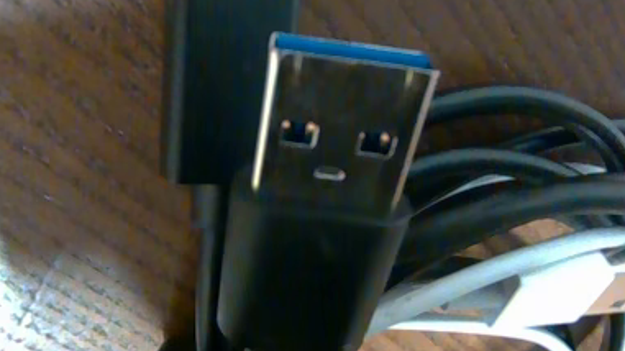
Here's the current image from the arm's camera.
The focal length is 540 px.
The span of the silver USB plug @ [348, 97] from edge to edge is 16 millimetres.
